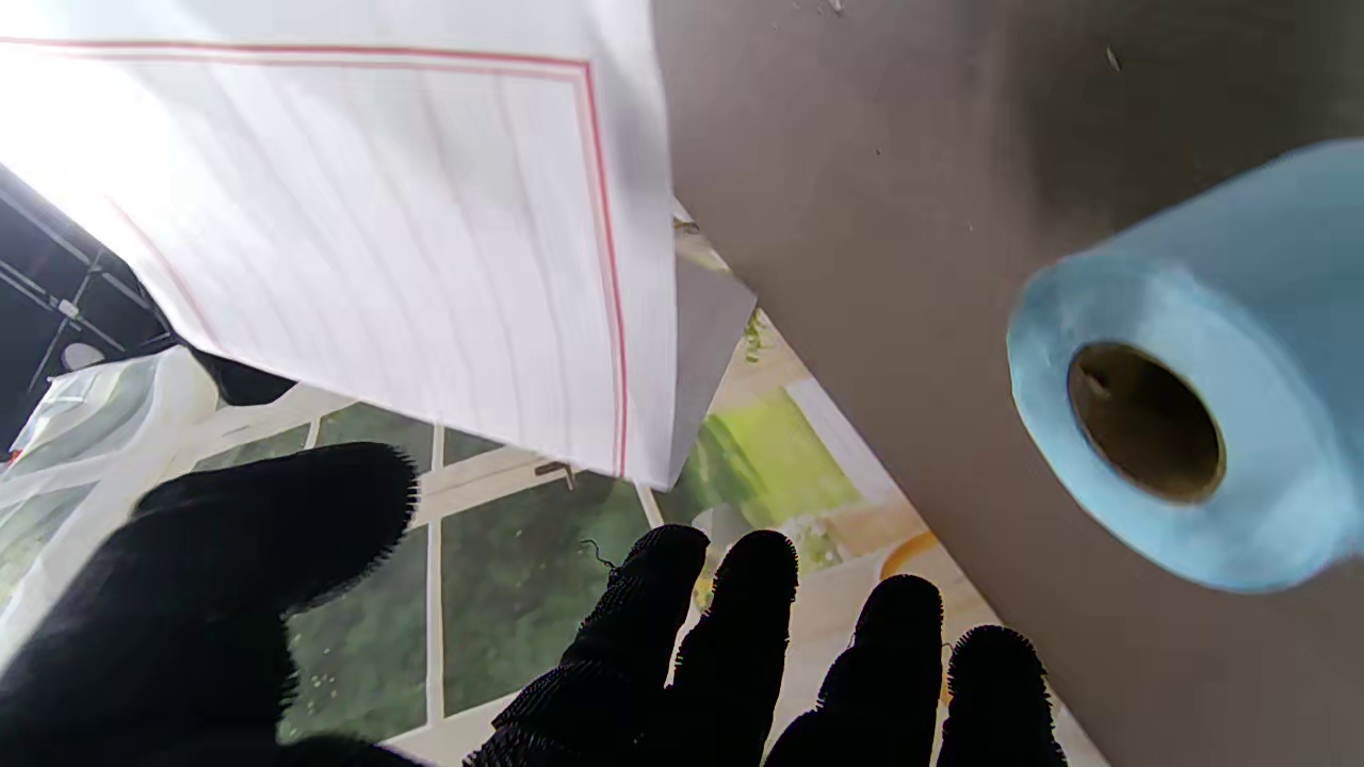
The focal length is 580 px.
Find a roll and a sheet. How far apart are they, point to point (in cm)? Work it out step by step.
Roll: at (1194, 373), depth ≈ 11.8 cm
Sheet: at (404, 245), depth ≈ 15.9 cm
Difference in the image plane ≈ 18.3 cm
Depth difference = 15.9 − 11.8 = 4.1 cm
Total distance = √(difference in the image plane² + depth difference²) = √(18.3² + 4.1²) = 18.8 cm
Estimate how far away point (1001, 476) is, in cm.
34.0
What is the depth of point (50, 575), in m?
0.693
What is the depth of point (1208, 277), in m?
0.109
